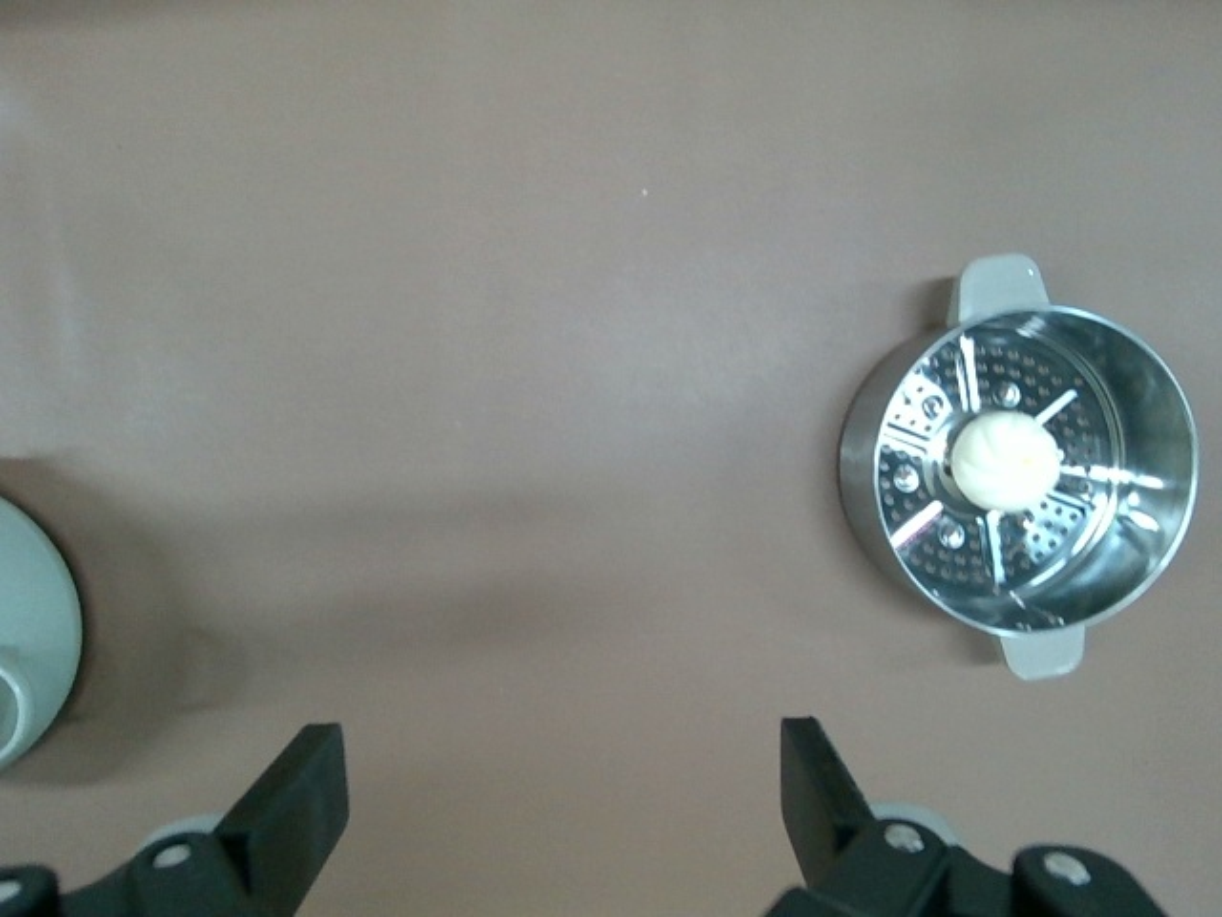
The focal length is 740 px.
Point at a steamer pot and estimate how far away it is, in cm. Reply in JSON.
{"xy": [1169, 480], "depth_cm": 55.0}
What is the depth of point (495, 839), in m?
0.612
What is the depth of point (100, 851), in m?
0.604
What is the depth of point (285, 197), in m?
0.569
